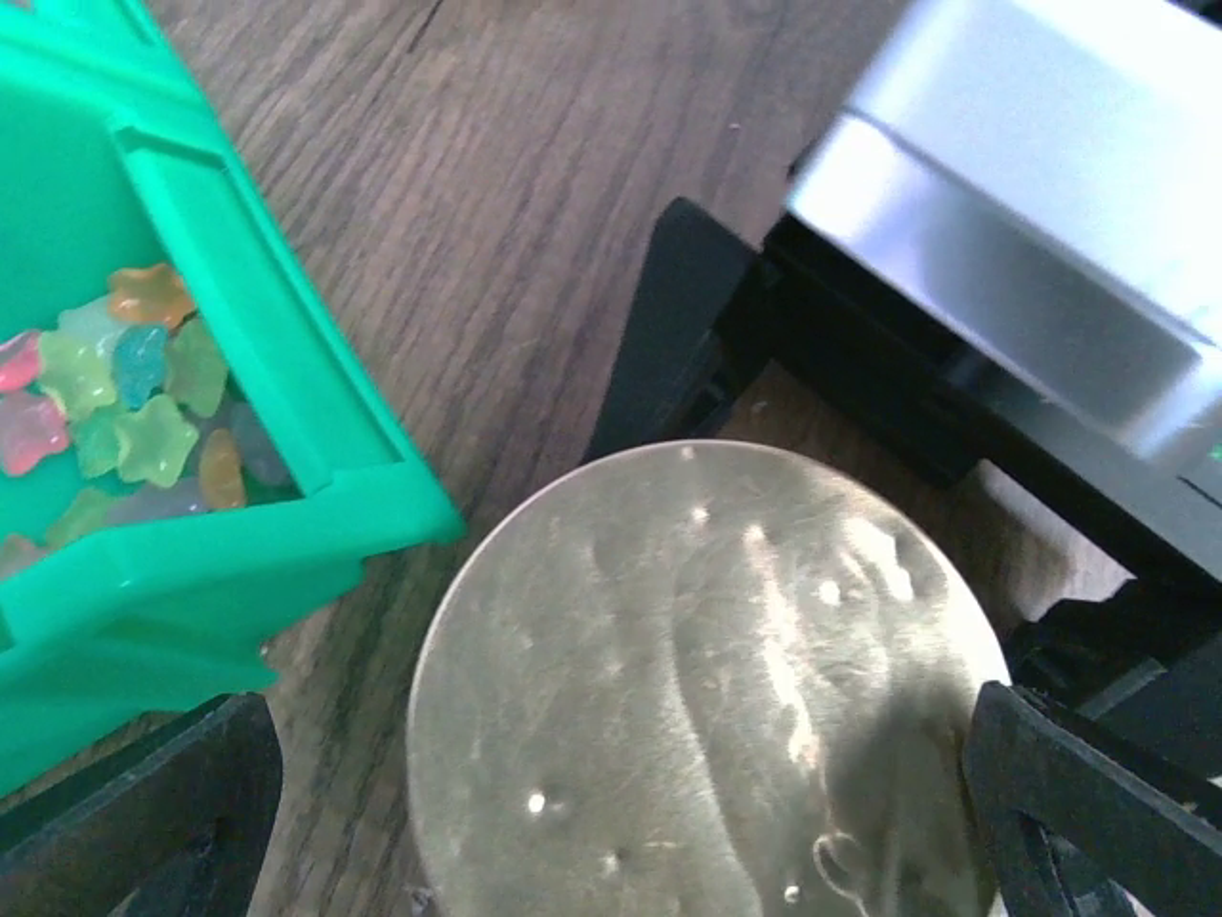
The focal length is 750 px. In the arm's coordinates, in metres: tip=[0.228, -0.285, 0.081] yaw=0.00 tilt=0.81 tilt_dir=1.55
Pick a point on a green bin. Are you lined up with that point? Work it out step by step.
Green bin: pixel (107, 602)
Where the gripper would land if lowered vertically: (622, 739)
Error right in the picture ≈ -0.065 m
Error up in the picture ≈ 0.016 m
Picture right, in the arm's axes = (cos(yaw), sin(yaw)) = (cos(0.00), sin(0.00)) = (1.000, 0.000)
Picture up, in the arm's axes = (-sin(yaw), cos(yaw)) = (0.000, 1.000)
Move = error right * picture right + error up * picture up = -0.065 * (1.000, 0.000) + 0.016 * (0.000, 1.000) = (-0.065, 0.016) m
New position = tip + move = (0.228, -0.285) + (-0.065, 0.016) = (0.163, -0.269) m
Distance to move = sqrt((-0.065)^2 + 0.016^2) = 0.067 m
Lined up (within 0.02 m)? 0.067 >= 0.02, so no
